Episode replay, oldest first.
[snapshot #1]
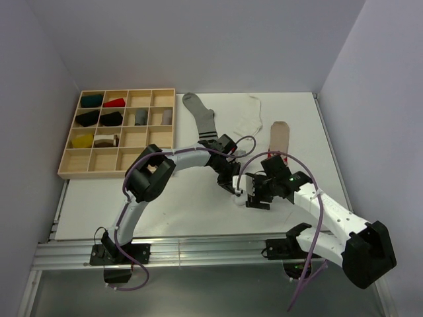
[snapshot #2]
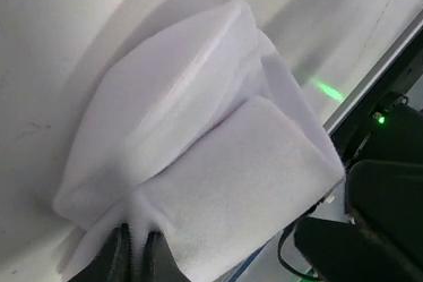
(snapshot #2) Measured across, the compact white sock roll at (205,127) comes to 88 mm.
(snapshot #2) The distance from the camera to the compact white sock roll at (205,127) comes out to 145 mm.
